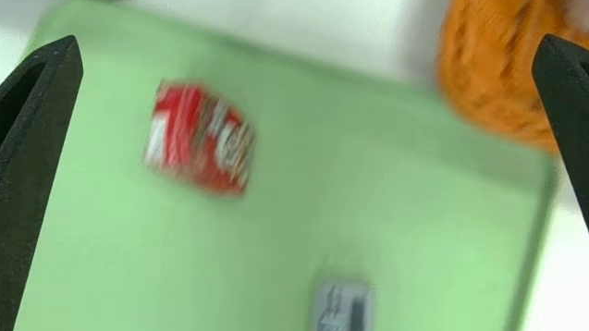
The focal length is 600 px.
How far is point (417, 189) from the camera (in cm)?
37.9
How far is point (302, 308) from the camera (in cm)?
36.9
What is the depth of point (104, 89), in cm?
45.6
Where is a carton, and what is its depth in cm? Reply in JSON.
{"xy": [197, 137], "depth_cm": 33.5}
